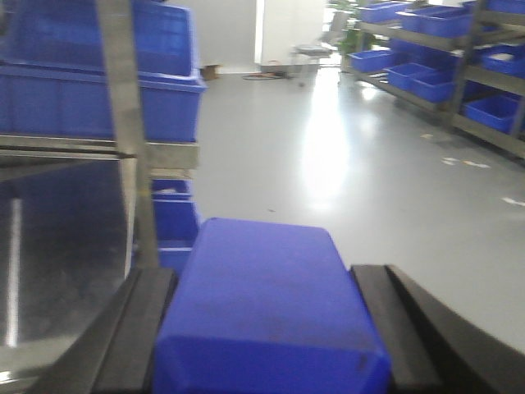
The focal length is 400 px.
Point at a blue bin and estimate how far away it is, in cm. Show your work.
Location: (267, 318)
Opposite edges: (170, 306), (364, 306)
Apparent size = 364 − 170 = 194 px
Physical size ≈ 4.1 cm
Depth = focal length × physical size / apparent size = 400 × 4.1 / 194 = 8.5 cm
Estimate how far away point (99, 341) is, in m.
0.080
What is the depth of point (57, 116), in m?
0.848
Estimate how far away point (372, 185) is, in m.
2.800
